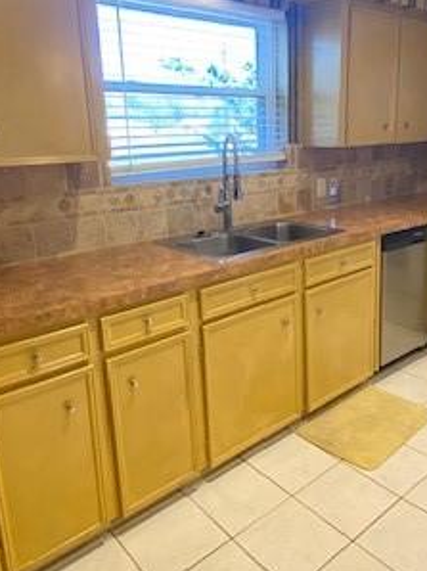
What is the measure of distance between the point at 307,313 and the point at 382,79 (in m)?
1.61

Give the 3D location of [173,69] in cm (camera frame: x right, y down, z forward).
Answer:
(-19, -108, 246)

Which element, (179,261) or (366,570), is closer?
(366,570)

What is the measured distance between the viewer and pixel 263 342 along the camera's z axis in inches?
87.9

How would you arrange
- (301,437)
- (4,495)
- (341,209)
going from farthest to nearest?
(341,209)
(301,437)
(4,495)

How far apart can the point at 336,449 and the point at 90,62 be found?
193cm

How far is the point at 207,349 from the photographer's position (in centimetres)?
205

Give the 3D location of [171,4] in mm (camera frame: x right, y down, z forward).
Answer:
(-193, -1368, 2373)

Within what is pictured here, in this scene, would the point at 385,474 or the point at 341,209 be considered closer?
the point at 385,474

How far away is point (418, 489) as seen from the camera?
2.07 m

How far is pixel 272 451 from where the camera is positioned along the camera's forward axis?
239 centimetres

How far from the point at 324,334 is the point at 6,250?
4.84 ft

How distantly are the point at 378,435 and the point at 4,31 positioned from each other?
2249 mm

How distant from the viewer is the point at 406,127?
3.15m

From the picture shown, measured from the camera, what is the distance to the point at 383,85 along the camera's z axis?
293 centimetres

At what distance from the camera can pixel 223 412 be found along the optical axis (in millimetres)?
2182

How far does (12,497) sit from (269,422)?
3.60 feet

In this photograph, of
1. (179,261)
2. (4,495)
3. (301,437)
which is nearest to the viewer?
(4,495)

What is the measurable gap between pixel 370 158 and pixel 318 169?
54 cm

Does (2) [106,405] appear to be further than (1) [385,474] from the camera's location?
No

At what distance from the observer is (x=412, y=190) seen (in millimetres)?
3783

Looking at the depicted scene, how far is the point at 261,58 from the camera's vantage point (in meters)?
2.82

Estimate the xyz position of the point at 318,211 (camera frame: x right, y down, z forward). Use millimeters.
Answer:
(681, -475, 3110)
